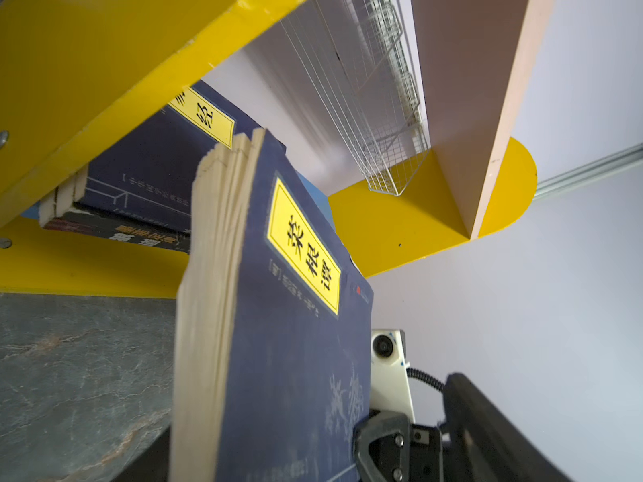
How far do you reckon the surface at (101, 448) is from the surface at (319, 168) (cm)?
About 56.7 centimeters.

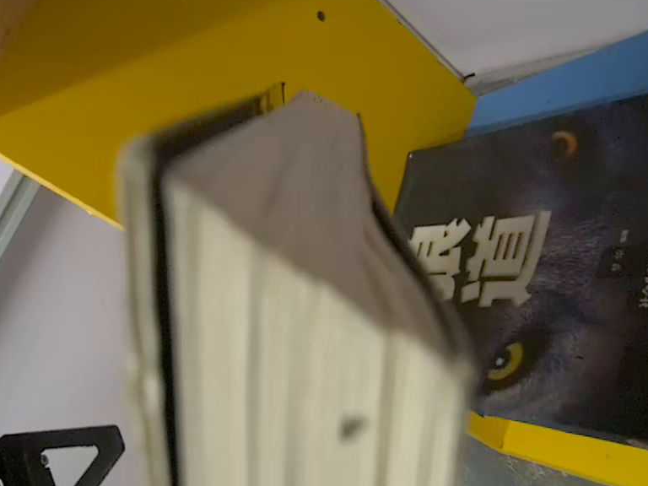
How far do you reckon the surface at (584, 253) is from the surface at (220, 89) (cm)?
About 20.0 centimeters.

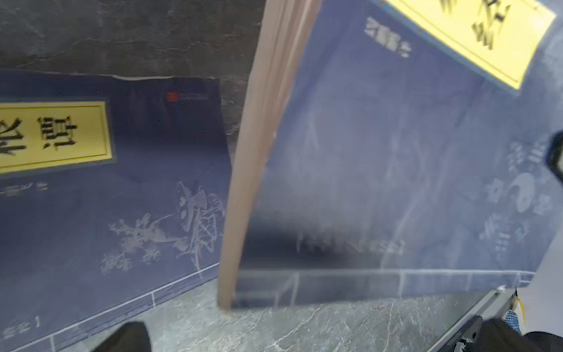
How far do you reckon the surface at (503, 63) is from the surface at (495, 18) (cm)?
About 1.8 centimeters.

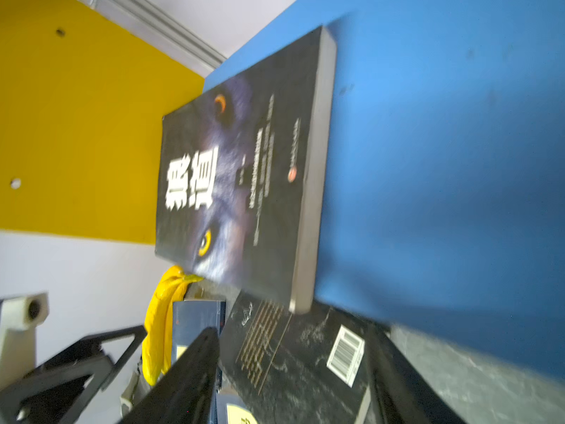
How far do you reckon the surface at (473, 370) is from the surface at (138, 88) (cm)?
About 38.6 centimeters.

